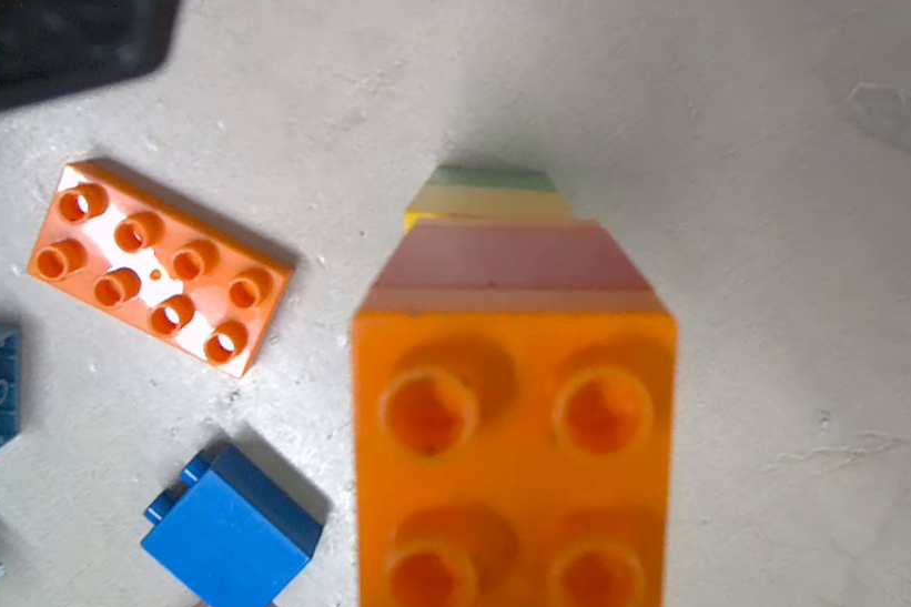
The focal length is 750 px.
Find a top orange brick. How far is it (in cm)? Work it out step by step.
Position in the image: (123, 250)
Edges: (128, 324), (184, 212)
Apparent span = √((184 − 128)² + (324 − 212)²) = 125 px
Real span ≈ 3.4 cm
Depth = focal length × real span / apparent span = 750 × 3.4 / 125 = 20.4 cm
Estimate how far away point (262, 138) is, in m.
0.209
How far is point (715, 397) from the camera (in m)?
0.226
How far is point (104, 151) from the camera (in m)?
0.209
